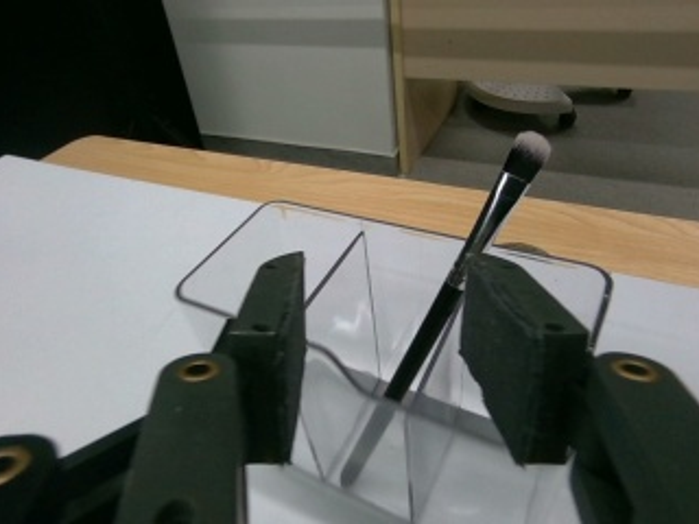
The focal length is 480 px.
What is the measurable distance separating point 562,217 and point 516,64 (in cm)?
103.8

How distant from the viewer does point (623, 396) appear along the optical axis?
6.3cm

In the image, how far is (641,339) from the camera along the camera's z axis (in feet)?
0.792

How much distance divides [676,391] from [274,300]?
0.062 meters

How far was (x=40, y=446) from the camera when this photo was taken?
0.057 m

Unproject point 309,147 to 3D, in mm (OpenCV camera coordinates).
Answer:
(-143, -404, 1672)

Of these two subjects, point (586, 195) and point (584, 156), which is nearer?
point (586, 195)

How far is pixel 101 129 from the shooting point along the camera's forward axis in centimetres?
135.6

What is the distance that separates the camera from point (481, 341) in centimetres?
9.5

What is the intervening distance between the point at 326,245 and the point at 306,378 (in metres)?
0.058

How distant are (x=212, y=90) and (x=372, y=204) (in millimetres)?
1474

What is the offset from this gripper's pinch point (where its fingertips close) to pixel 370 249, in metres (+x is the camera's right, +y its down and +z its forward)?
(0.000, -0.013, 0.066)

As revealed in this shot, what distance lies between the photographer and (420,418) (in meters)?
0.130

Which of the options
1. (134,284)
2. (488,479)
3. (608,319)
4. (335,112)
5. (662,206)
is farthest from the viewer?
(335,112)

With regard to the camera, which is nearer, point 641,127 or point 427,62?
point 427,62

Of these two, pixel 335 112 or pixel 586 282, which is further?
pixel 335 112

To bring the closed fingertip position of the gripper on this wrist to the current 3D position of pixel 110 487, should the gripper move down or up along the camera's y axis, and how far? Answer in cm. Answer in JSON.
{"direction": "down", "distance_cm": 2.1}

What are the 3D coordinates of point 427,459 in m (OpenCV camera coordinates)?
(0.023, 0.060, 0.144)

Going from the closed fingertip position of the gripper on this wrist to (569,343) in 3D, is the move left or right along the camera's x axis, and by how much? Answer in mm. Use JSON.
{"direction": "right", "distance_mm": 26}

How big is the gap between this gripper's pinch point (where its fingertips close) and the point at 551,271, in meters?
0.066

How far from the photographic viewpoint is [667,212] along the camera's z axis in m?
1.291

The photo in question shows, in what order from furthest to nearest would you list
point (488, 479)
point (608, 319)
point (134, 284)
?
point (134, 284), point (608, 319), point (488, 479)

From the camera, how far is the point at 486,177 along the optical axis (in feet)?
4.997

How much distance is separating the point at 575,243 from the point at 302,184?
0.233 metres

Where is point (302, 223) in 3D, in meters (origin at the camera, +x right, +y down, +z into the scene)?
(-0.019, -0.015, 0.186)

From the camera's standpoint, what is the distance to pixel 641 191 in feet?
4.525

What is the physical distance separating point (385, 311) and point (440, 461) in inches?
2.50
